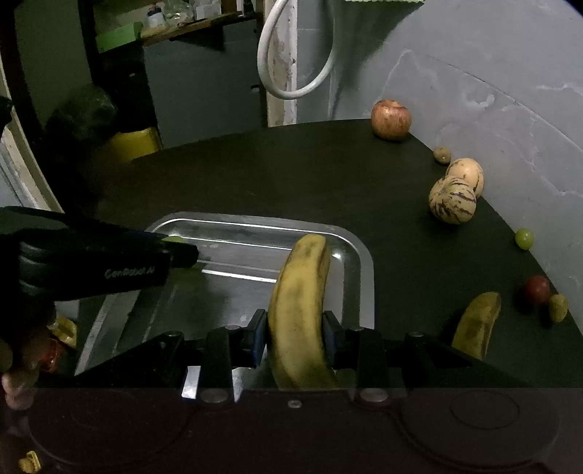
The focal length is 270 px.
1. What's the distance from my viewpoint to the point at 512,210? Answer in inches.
10.1 inches.
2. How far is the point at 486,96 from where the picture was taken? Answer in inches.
9.2 inches.
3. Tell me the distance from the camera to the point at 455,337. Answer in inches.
6.4 inches.
